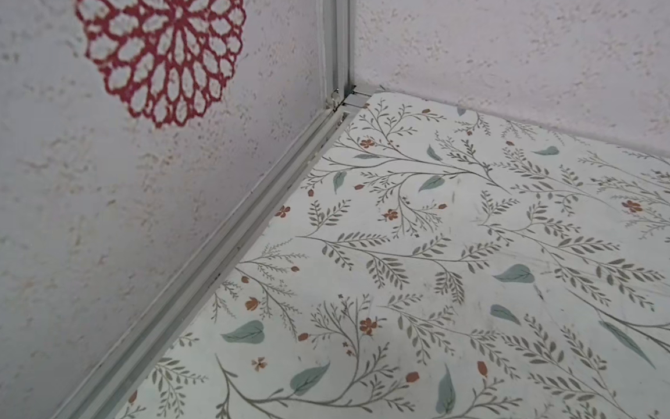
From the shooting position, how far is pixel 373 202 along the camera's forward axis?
0.380m

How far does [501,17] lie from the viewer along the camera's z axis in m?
0.423

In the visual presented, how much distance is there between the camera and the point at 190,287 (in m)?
0.339

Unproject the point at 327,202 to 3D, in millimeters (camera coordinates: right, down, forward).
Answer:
(-9, -6, 383)

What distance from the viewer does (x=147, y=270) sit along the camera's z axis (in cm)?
36.0

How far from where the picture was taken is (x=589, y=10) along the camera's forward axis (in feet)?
1.265

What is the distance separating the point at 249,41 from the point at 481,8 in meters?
0.247

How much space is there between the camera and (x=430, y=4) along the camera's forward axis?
0.446m

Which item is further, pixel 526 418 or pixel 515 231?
pixel 515 231

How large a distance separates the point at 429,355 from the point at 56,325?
0.282 meters

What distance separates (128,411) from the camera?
0.858 ft

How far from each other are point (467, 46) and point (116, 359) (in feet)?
1.500

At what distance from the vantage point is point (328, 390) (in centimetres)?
26.6

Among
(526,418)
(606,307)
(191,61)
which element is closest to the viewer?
(526,418)

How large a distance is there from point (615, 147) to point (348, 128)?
0.928 feet

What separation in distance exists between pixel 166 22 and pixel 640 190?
44.1cm

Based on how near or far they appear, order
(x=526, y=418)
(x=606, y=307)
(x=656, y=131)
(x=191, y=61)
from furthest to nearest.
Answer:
(x=656, y=131), (x=191, y=61), (x=606, y=307), (x=526, y=418)

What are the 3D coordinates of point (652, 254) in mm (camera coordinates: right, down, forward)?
(258, 35, 325)

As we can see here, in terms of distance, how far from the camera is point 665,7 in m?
0.361

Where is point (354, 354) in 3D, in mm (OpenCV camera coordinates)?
(13, 99, 282)

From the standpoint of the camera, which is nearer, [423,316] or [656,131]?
[423,316]

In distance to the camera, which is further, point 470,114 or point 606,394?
point 470,114

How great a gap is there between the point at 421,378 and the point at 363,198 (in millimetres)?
169
